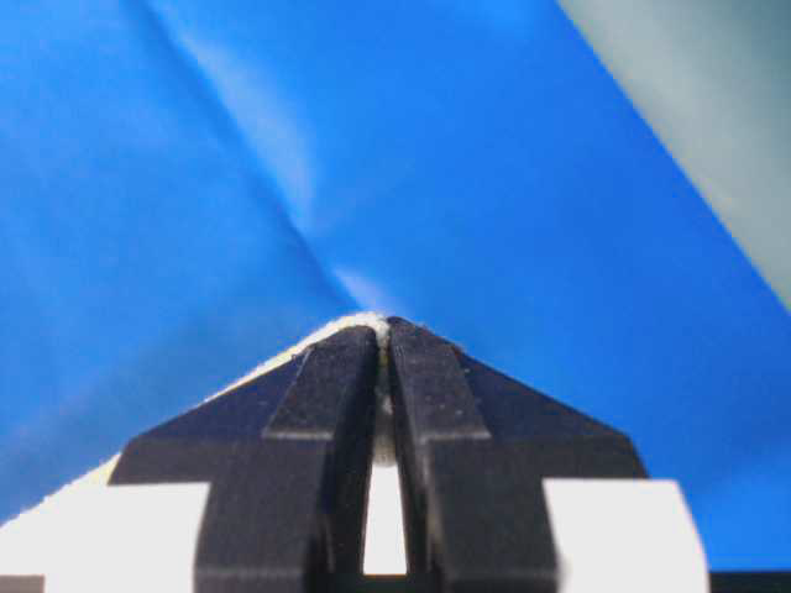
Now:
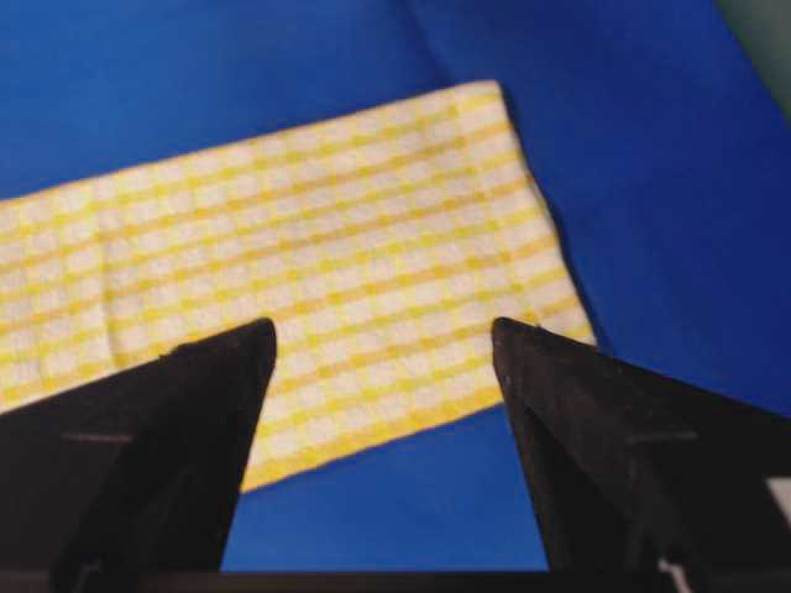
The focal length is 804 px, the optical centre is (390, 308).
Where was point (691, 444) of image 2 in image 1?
on the gripper
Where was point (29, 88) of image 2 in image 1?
out of view
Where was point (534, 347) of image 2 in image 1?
on the gripper
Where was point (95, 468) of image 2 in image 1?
on the gripper
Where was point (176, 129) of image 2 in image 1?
out of view
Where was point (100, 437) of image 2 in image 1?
on the gripper
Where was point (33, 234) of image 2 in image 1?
out of view
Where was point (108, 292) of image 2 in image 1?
out of view
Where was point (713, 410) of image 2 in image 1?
on the gripper
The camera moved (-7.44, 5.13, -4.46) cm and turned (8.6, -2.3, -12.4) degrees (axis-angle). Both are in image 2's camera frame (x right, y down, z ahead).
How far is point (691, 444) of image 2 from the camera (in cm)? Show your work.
Match in image 1: it moves with the camera, so can't triangulate
Estimated depth ≈ 8.7 cm
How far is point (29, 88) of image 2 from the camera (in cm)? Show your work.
Match in image 1: out of view, so can't triangulate
Estimated depth ≈ 34.3 cm
